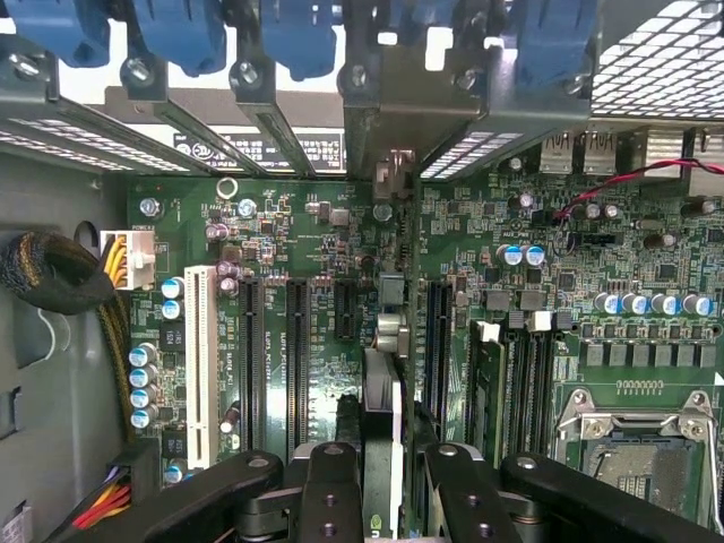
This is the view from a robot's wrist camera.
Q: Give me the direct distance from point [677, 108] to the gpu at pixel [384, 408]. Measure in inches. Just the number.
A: 5.3
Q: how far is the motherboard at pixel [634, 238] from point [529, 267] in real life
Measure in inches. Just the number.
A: 1.9
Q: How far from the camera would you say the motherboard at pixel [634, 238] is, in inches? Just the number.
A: 7.8
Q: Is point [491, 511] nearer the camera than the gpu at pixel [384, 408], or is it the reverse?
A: point [491, 511]
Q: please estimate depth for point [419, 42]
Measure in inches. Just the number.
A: 3.2
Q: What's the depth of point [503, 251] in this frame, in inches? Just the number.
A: 7.5
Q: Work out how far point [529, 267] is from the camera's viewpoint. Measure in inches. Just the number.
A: 7.8
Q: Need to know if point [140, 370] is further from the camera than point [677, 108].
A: Yes.
